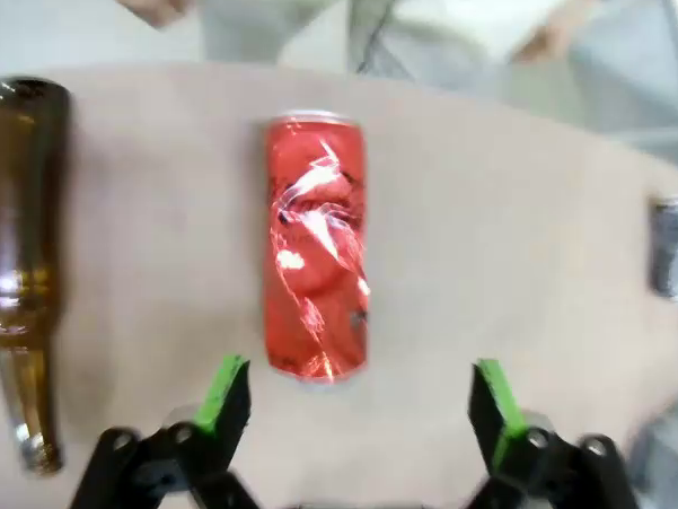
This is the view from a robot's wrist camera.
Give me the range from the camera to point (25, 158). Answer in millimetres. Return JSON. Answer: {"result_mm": 143}
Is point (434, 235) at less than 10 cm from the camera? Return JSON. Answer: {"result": false}
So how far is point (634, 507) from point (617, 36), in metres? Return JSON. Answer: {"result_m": 1.822}
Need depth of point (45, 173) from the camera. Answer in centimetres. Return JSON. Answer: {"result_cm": 15.5}
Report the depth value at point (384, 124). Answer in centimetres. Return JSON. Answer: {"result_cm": 24.4}
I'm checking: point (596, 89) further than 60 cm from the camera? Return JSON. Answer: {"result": true}
